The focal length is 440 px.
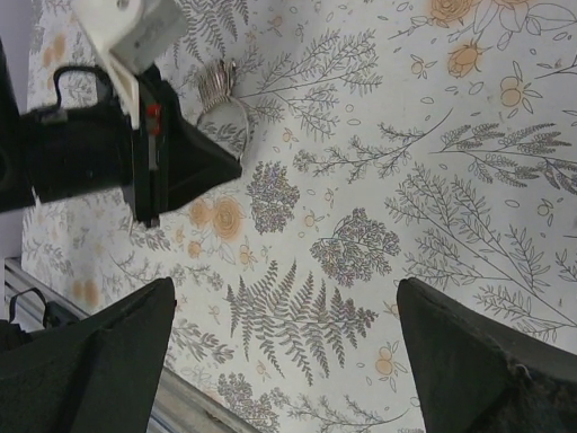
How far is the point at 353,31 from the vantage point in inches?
12.65

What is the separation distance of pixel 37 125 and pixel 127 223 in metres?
0.28

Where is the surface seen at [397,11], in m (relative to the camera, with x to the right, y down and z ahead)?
(0.073, -0.138, 0.299)

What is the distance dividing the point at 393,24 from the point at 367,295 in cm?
18.8

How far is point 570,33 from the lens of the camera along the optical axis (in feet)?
0.77

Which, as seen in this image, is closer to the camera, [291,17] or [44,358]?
[44,358]

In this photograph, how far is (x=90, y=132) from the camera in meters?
0.27

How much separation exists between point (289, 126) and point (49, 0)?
0.52m

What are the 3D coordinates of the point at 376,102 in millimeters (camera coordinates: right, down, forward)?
(62, -80, 310)

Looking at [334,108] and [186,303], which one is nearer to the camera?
[334,108]

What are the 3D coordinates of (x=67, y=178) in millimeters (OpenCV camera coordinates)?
(-133, -23, 265)

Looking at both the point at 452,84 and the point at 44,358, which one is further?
the point at 452,84

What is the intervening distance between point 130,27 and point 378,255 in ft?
0.68

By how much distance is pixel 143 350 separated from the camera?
0.12 meters

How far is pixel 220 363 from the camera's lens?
0.42m

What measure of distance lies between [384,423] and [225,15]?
1.208 ft

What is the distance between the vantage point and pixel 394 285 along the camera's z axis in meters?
0.30

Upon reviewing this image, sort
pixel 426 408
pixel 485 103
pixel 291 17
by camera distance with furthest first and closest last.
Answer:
1. pixel 291 17
2. pixel 485 103
3. pixel 426 408

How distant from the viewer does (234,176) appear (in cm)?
37.0

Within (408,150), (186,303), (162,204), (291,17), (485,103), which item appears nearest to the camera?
(485,103)

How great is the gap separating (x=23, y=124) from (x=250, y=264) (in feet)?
0.69

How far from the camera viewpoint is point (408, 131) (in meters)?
0.29

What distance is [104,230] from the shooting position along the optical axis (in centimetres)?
55.9
